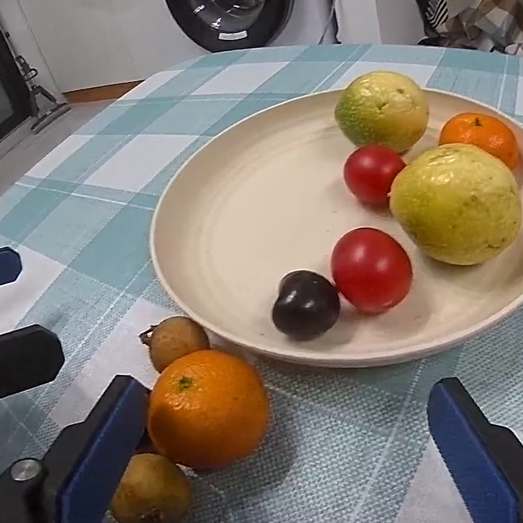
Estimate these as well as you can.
- Depth reading at the orange seen at (210, 403)? Use mm. Reply in plain English.
- That's 120 millimetres.
- need width of the red tomato seen at (371, 267)
Use mm. Reply in plain English.
- It measures about 31 millimetres.
- Given the red tomato seen at (371, 267) and the cream plate, return the one closer to the camera. Reply in plain English.
- I'd say the red tomato.
- How far from the camera would you say the large yellow-green fruit seen at (455, 201) is? Use mm. Reply in plain English.
- I'd say 136 millimetres.
